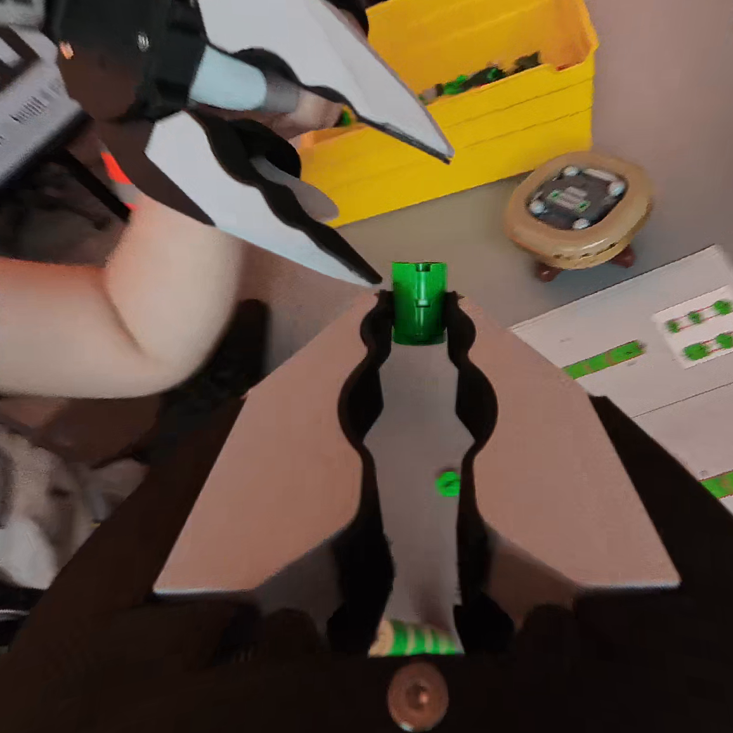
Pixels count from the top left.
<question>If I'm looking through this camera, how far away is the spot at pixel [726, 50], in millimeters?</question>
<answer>417 millimeters</answer>
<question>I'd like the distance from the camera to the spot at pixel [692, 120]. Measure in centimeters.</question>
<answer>39.6 centimeters</answer>
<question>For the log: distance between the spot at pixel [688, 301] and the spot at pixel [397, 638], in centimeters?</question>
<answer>28.1 centimeters</answer>
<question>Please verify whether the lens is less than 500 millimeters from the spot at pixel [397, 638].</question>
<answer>yes</answer>
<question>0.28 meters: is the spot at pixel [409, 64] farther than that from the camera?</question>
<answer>yes</answer>
